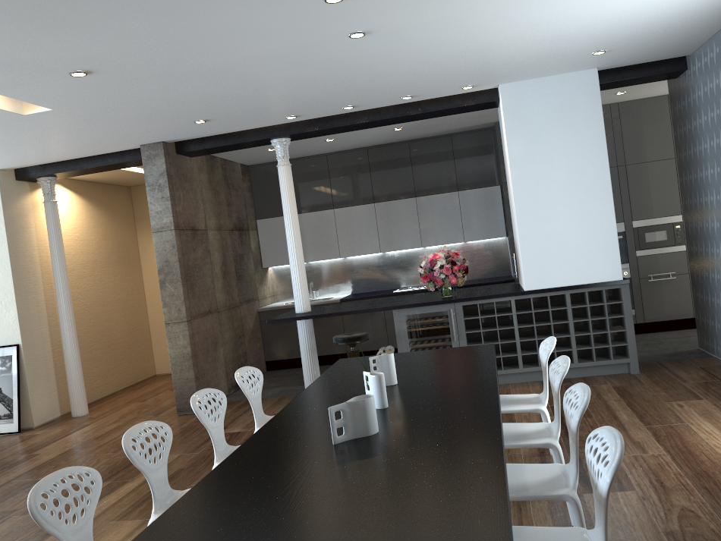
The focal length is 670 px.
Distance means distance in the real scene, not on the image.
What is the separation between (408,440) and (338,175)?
716 centimetres

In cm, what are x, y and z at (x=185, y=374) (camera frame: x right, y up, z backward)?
(-192, -114, -739)

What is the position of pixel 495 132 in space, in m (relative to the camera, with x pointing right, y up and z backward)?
(1.80, 1.84, -8.93)

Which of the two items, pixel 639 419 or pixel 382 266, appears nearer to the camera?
pixel 639 419

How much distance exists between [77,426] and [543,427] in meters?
5.70

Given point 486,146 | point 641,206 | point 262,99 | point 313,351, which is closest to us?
point 262,99

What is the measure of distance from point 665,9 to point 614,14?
39cm

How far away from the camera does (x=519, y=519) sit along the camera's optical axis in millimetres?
3651

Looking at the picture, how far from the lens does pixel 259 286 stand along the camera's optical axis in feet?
32.1

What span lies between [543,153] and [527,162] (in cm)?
18

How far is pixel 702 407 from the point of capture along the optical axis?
523 centimetres

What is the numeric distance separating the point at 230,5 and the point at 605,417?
13.3 ft

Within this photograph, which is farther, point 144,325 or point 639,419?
point 144,325

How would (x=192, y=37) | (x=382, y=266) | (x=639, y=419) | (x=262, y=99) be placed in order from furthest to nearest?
(x=382, y=266), (x=262, y=99), (x=639, y=419), (x=192, y=37)

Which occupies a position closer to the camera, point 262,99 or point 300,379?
point 262,99

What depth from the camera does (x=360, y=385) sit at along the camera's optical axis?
4128 millimetres

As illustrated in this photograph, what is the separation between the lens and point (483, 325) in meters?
7.13

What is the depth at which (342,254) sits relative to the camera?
9744 millimetres

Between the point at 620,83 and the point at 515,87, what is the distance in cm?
114

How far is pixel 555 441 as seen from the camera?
3.52 metres

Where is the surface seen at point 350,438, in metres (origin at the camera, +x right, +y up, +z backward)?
(-0.05, -0.74, -2.98)

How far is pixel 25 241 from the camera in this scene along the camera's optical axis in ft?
26.2

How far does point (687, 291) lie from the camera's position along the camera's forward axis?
8.53 m
